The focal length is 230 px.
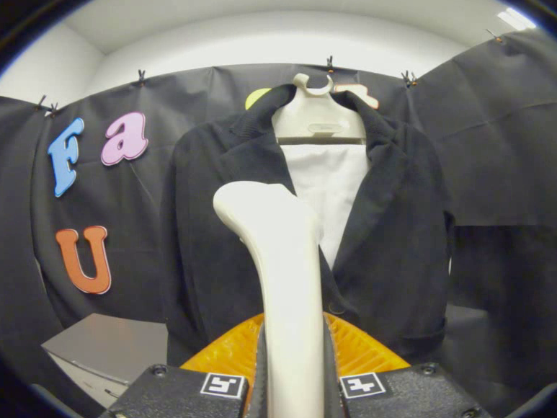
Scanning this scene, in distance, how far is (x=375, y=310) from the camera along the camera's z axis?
239 millimetres

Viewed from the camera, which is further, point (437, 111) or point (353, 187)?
point (437, 111)

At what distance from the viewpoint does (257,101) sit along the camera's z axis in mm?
292

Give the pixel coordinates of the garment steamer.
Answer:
(284, 262)

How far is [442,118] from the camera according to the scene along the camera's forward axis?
0.655 metres

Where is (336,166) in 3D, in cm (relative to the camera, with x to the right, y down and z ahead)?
(7.1, -6.0, 27.5)

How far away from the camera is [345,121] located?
1.019 ft

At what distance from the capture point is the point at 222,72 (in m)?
0.726

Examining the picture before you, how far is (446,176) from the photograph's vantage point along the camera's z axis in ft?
2.241

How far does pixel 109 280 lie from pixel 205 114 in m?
0.757

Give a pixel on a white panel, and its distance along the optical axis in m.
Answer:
(328, 183), 0.273 m

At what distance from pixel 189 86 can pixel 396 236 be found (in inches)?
34.31

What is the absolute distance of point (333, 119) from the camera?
1.018 feet

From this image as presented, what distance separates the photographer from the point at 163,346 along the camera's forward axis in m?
0.388

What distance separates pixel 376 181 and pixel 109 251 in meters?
0.837

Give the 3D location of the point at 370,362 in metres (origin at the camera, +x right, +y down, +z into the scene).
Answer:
(0.038, 0.075, 0.072)

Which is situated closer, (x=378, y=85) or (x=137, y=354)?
(x=137, y=354)

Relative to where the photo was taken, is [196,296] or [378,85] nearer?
[196,296]

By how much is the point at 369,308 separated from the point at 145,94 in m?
1.013

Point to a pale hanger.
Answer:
(319, 114)

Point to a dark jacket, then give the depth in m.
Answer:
(400,248), 0.254 m
